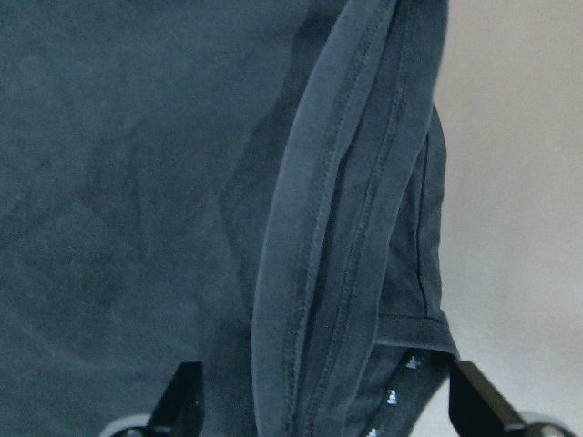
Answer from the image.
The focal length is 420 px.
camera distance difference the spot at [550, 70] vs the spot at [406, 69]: 63 mm
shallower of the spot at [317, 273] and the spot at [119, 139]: the spot at [317, 273]
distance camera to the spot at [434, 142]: 222 mm
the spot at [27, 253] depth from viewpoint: 202 mm
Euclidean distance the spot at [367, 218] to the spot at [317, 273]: 33 mm
